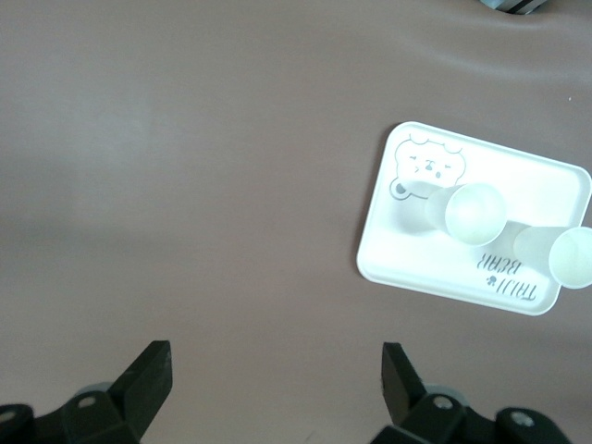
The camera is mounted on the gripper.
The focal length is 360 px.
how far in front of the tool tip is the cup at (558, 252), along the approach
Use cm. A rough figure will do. 29 centimetres or so.
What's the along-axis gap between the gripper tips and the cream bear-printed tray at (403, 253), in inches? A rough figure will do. About 13 inches, forward only.
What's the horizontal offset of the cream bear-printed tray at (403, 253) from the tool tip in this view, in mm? From here, 157 millimetres right.
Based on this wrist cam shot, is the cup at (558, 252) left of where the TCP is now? No
